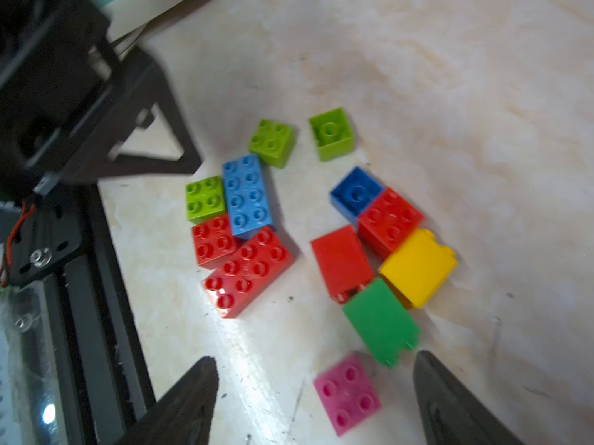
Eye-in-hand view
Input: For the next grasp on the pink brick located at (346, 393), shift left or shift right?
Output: Right.
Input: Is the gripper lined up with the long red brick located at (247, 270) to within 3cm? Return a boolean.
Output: False
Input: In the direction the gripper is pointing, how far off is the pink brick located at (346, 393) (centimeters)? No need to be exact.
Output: Roughly 4cm.
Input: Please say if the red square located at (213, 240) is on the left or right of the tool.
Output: Left.
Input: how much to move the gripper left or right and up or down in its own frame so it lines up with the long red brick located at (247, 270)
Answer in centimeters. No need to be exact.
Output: Left 5cm, then down 3cm.
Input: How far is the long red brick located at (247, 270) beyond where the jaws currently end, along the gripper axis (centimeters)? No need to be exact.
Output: Roughly 9cm.
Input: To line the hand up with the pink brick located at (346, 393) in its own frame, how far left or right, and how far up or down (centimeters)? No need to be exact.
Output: Right 2cm, then down 7cm.
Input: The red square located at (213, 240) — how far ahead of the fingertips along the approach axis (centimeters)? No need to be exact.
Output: Roughly 11cm.
